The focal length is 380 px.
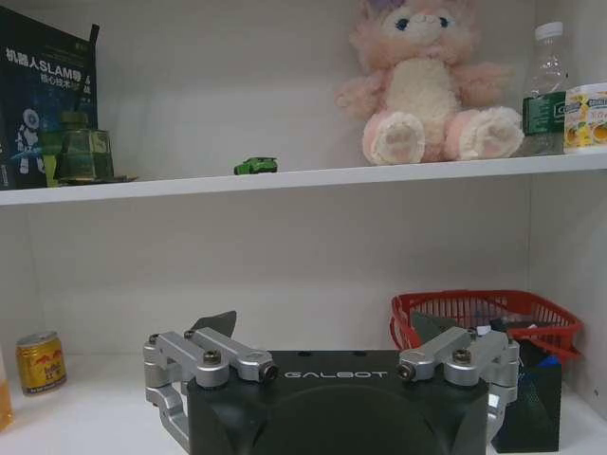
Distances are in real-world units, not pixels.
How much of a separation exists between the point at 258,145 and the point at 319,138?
11.0 cm

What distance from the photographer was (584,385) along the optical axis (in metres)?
0.52

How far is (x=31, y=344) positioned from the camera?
0.62 metres

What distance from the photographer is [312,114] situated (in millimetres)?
656

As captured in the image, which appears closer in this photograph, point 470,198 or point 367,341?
point 470,198

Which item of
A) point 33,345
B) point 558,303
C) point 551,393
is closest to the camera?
point 551,393

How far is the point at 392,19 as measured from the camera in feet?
1.73

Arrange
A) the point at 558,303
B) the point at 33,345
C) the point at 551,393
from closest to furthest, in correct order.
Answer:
the point at 551,393
the point at 558,303
the point at 33,345

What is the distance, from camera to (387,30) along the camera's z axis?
0.53 meters

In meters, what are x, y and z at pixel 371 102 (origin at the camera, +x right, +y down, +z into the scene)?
(0.093, -0.184, 0.525)

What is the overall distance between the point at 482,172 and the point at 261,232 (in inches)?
15.79

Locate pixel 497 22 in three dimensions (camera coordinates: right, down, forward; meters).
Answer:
(0.314, -0.345, 0.604)

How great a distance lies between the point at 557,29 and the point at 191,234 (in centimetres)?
65.7

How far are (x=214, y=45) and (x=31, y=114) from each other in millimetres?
311

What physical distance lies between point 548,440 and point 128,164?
77.0 centimetres

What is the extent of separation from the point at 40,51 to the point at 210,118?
270 millimetres

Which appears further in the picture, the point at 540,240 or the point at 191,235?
the point at 191,235

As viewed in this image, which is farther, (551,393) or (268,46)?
(268,46)

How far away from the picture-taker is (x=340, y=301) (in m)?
0.70

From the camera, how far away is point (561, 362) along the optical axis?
51.4 centimetres

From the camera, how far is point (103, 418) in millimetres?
551

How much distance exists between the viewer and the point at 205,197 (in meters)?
0.70

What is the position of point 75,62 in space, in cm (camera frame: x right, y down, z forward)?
(-39.5, -29.4, 63.5)
